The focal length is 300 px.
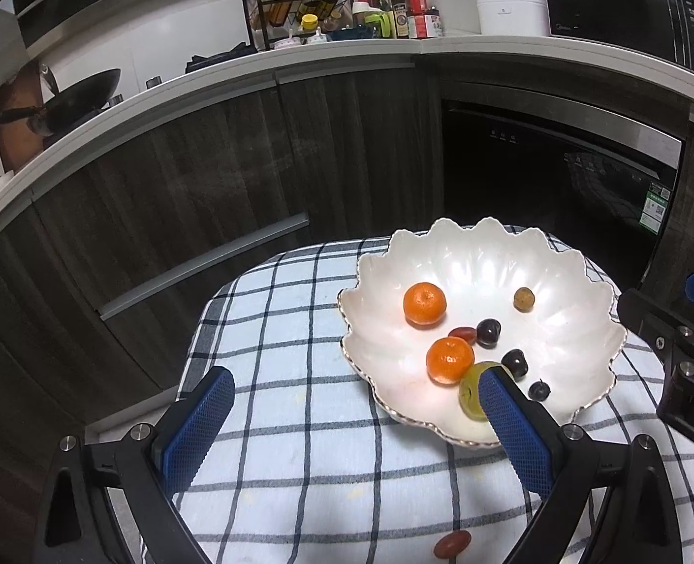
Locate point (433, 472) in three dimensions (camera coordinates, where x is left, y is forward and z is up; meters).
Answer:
(-0.070, 0.205, -0.156)

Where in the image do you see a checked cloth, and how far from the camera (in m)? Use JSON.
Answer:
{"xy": [311, 441], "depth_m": 0.244}

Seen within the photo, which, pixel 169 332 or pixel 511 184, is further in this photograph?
pixel 169 332

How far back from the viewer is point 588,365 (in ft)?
0.680

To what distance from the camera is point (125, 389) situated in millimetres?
681

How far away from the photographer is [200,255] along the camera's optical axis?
63.8cm

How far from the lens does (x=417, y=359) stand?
0.291 m

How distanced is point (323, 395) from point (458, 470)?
14.6cm

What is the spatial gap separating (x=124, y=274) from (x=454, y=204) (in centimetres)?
88.3

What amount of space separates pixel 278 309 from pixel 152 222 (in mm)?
395

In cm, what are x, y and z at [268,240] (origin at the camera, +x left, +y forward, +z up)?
(18.7, 70.0, 9.9)

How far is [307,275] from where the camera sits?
429 mm

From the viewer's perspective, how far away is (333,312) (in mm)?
368

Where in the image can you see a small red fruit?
(452, 544)

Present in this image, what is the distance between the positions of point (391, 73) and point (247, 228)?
514 millimetres

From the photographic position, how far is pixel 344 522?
182 mm

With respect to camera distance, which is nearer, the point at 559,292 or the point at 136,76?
the point at 559,292

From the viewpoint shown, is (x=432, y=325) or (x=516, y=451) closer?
(x=516, y=451)

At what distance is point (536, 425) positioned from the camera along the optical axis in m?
0.067
